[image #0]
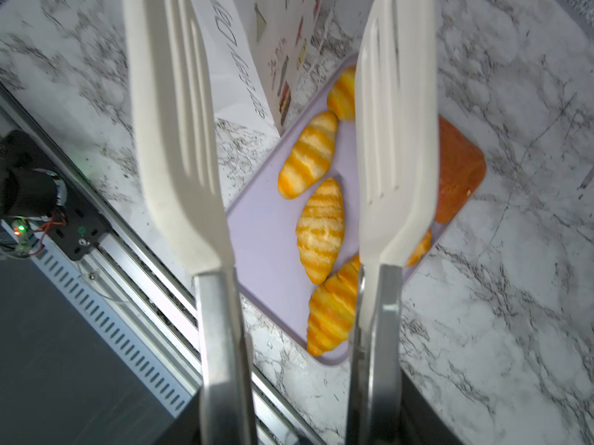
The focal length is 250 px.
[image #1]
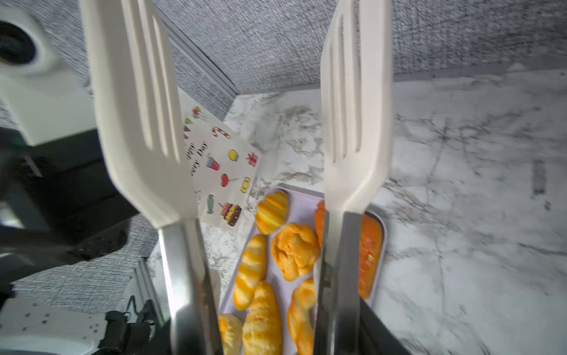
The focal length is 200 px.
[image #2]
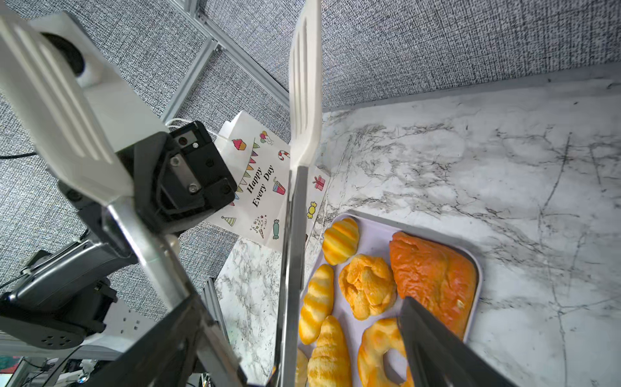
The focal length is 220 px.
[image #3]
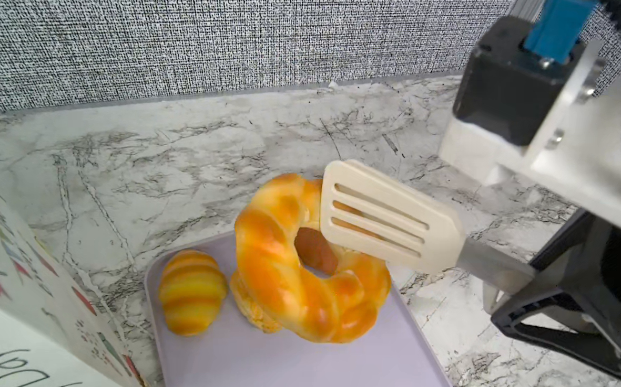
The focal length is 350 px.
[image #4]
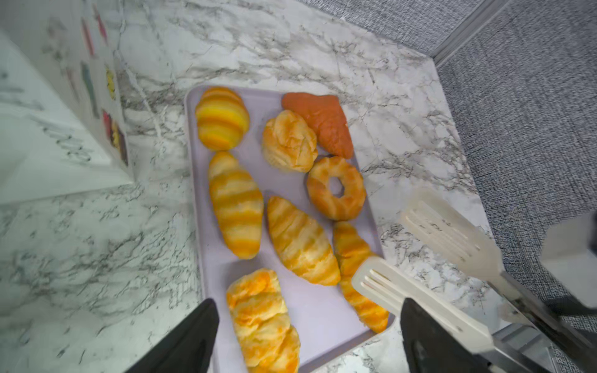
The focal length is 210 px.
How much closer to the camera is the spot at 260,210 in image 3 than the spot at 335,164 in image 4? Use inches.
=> 5.1
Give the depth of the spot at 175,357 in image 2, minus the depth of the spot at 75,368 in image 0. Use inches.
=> -12.5
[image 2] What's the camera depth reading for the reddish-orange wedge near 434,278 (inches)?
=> 10.5
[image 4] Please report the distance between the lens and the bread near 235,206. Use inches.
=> 9.7
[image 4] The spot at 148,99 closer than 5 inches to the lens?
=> No
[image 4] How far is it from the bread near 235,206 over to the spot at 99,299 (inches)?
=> 6.0
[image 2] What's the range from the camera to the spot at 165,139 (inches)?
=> 5.7
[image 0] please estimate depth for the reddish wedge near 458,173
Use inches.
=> 12.8
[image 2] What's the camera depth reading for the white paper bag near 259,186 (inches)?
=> 17.5
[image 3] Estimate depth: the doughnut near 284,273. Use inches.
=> 7.4
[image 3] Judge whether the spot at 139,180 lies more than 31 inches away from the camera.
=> No
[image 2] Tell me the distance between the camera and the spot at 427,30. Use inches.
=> 14.8
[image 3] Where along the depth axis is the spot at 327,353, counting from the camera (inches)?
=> 14.4
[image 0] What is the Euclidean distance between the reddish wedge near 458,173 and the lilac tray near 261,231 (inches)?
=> 11.3
